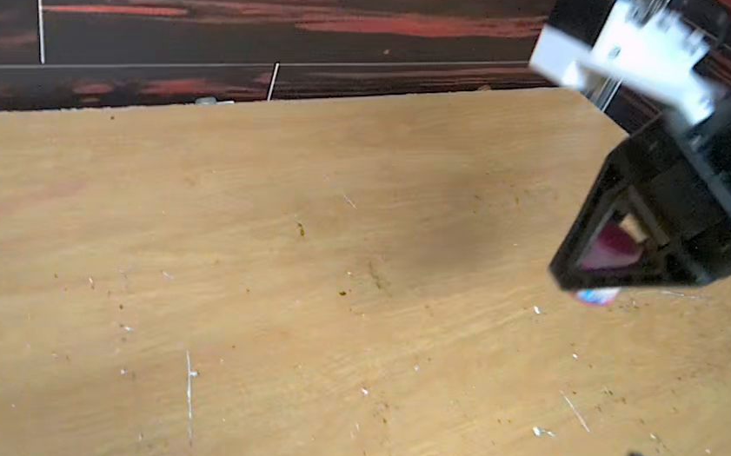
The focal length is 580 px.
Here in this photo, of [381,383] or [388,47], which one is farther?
[388,47]

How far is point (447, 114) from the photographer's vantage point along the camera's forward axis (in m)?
0.697

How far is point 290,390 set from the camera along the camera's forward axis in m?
0.392

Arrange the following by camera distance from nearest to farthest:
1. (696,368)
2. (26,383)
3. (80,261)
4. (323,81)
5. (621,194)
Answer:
(621,194) → (26,383) → (80,261) → (696,368) → (323,81)

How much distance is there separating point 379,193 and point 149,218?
213mm

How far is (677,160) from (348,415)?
0.810 ft

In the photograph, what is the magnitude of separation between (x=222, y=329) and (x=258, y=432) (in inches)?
2.86

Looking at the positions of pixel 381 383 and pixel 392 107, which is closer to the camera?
pixel 381 383

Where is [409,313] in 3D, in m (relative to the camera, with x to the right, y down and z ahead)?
(0.033, 0.059, 0.468)

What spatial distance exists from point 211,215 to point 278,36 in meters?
0.201

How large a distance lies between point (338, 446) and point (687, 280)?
22.0cm

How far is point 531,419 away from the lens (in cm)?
43.6

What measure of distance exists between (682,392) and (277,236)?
34.4 cm

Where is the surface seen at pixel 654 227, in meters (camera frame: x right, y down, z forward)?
(0.122, -0.002, 0.258)

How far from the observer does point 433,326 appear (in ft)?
1.528

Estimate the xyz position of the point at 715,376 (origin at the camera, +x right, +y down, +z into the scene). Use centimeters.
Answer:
(29.1, 11.3, 52.7)

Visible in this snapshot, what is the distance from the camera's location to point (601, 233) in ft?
0.966

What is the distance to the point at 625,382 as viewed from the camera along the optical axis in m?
0.489

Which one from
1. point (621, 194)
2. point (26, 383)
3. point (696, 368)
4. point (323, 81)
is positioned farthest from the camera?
point (323, 81)

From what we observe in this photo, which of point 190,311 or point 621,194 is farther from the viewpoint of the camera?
point 190,311

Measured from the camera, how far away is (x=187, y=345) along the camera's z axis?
39.0 centimetres

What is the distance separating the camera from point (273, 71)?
597mm

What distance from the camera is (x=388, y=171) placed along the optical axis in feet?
1.919
